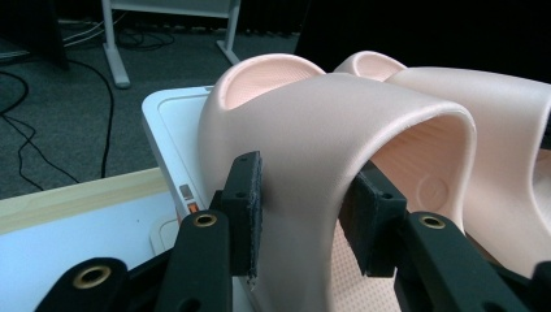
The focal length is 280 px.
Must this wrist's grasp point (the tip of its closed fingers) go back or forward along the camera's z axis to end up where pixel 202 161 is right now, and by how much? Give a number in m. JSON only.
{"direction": "forward", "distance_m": 0.037}

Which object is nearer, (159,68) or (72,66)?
(72,66)

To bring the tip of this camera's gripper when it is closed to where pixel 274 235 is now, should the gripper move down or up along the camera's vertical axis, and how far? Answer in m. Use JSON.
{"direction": "down", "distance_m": 0.018}

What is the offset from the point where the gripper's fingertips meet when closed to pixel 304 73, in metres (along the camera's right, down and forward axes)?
(0.010, -0.063, 0.077)

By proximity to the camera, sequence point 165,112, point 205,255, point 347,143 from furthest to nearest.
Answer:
point 165,112, point 347,143, point 205,255

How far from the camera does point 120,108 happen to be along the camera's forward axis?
53.46 inches

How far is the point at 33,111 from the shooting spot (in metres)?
1.207

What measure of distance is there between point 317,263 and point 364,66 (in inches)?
5.19

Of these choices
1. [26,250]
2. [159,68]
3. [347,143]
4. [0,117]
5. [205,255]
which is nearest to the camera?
[205,255]

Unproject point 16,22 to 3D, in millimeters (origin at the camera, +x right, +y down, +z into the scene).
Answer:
(-1099, -566, 1192)

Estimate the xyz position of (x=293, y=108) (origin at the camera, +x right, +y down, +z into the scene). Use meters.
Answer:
(0.006, -0.017, 0.099)

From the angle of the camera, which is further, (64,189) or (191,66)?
(191,66)

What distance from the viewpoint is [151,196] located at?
32.9 cm

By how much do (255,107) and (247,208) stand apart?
0.055 meters

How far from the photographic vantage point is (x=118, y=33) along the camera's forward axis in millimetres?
1809

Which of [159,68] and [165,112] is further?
[159,68]

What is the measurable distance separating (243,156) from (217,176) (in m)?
0.032

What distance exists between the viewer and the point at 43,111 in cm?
122.2

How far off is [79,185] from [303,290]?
13.68 inches

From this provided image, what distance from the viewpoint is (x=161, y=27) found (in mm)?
2010

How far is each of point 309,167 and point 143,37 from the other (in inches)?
84.23

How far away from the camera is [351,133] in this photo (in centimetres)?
8.1

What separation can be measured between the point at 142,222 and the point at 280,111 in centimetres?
26.5

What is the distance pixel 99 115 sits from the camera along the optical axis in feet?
4.247

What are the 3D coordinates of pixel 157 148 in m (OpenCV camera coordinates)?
(-0.067, -0.004, 0.160)

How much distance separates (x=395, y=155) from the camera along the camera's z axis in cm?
13.8

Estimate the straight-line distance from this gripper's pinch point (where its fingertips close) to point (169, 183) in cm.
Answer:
7.6
